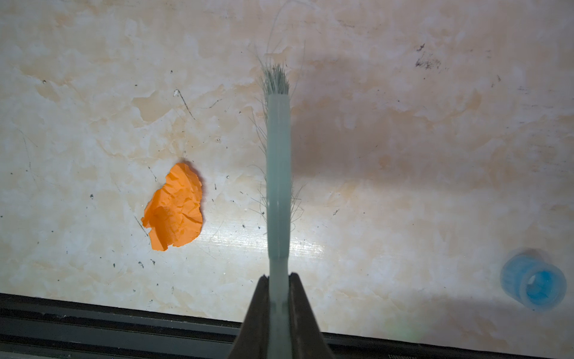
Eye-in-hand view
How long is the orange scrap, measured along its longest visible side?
The length of the orange scrap is about 3.1 inches.

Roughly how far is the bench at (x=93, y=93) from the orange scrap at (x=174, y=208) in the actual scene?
Going straight from the bench to the orange scrap covers 5.7 inches.

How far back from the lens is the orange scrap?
From the lens, the orange scrap is about 8.7 inches away.

